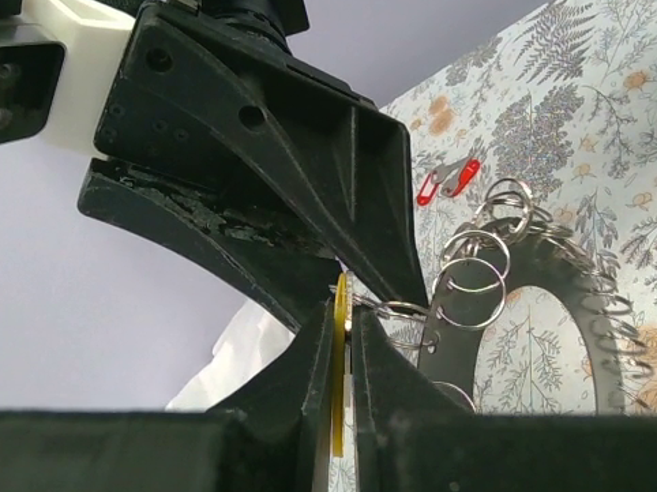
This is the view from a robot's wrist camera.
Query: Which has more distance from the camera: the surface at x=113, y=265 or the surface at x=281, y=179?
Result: The surface at x=113, y=265.
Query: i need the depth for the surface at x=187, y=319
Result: 31.6 inches.
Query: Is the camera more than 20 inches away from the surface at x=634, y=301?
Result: No.
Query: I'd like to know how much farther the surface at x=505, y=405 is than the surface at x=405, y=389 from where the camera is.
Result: 12.2 inches.
